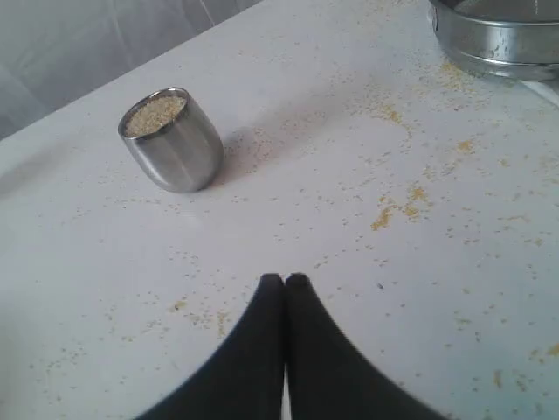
Operator: In this image, is the small rounded steel cup located at (170, 144) less than 20 inches from the tips of the fingers?
A) Yes B) No
Robot: A
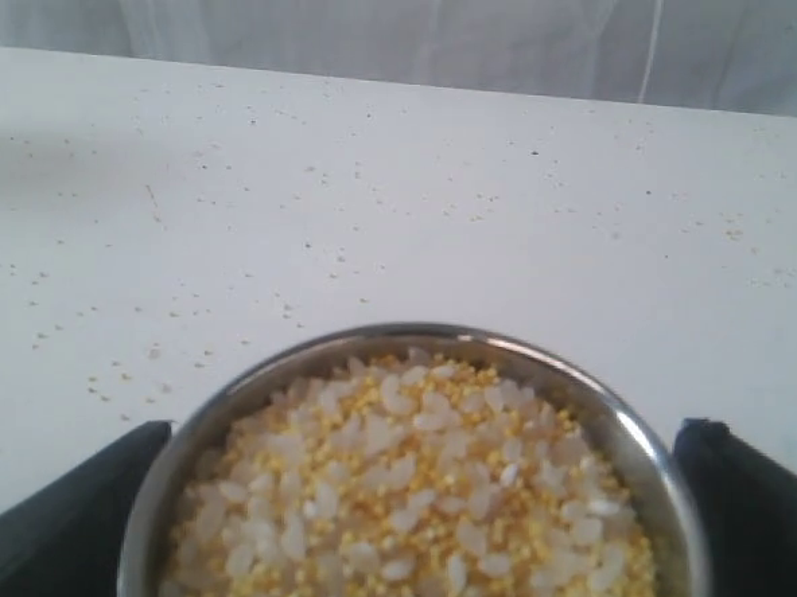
Operator: In this image, is the small steel cup located at (645, 448) less than 4 inches from the tips of the fingers?
A) Yes B) No
Robot: A
